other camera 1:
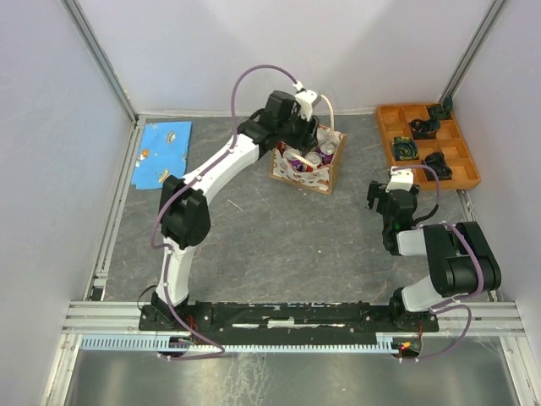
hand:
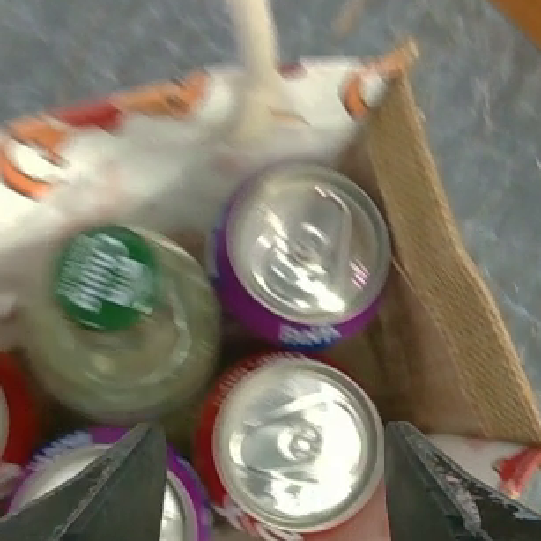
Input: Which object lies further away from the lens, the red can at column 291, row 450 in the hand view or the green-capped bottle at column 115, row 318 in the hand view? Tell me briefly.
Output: My answer is the red can.
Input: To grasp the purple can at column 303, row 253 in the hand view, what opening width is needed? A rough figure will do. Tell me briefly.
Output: The purple can at column 303, row 253 in the hand view: about 6 cm.
